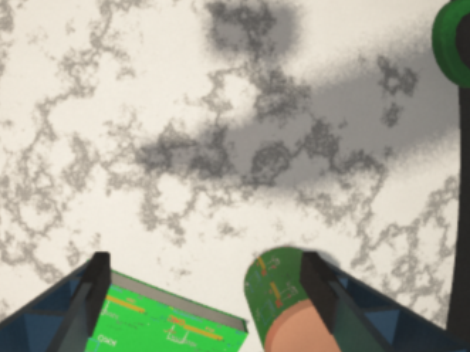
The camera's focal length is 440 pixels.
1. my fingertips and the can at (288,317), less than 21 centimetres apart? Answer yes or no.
Yes.
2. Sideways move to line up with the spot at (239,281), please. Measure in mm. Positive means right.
+44
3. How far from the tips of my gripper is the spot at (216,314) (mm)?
248
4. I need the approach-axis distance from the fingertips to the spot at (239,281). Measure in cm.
21.3
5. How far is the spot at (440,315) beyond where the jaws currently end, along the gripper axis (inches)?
8.6
